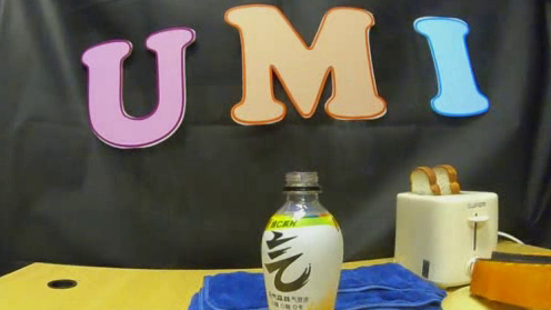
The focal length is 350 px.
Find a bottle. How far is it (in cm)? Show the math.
Pixel: (300, 250)
Edges: (264, 281), (337, 281)
Size in the image = 337 − 264 = 73 px
Real size ≈ 4.9 cm
Distance from the camera = focal length × real size / size in the image = 350 × 4.9 / 73 = 23.5 cm
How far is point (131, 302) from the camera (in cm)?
43.4
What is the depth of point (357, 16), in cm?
70.7
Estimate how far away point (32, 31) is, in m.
0.656
